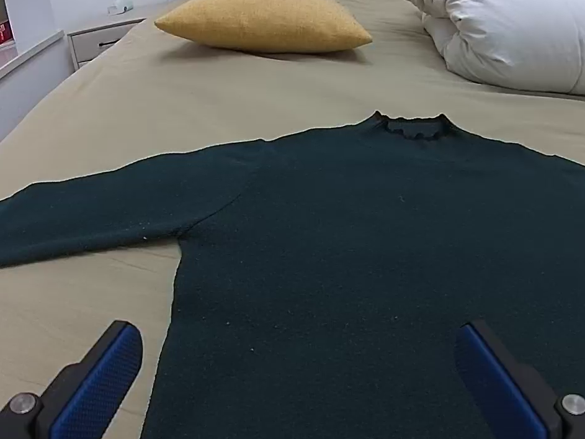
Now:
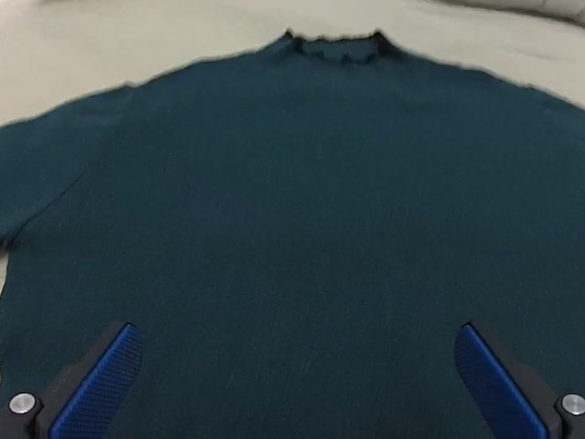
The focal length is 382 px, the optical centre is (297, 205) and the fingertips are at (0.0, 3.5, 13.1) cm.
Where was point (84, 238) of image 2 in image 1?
[246, 236]
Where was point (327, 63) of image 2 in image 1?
[405, 137]
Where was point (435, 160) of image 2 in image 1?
[480, 205]
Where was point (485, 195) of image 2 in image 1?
[514, 229]
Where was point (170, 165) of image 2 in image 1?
[303, 197]
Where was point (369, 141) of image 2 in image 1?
[436, 191]
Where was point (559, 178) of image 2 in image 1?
[570, 221]
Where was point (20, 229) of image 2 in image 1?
[191, 226]
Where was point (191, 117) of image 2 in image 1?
[314, 168]
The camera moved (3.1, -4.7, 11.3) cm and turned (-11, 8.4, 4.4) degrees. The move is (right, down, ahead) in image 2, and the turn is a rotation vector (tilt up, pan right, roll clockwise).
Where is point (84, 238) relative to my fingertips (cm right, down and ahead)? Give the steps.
In image 1: (246, 236)
Lens distortion: too large to triangulate
Estimated depth ~ 18.6 cm
Right of the camera ~ -11.7 cm
Down from the camera ~ 1.8 cm
Offset = (right, down, depth) - fingertips = (-11.7, 1.8, 18.6) - (0.0, 3.5, 13.1) = (-11.7, -1.7, 5.5) cm
Between the fingers? no
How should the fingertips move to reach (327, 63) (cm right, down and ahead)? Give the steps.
In image 1: (405, 137)
Lens distortion: too large to triangulate
Estimated depth ~ 31.5 cm
Right of the camera ~ 2.6 cm
Down from the camera ~ -12.4 cm
Offset = (right, down, depth) - fingertips = (2.6, -12.4, 31.5) - (0.0, 3.5, 13.1) = (2.6, -15.9, 18.4) cm
Between the fingers? no
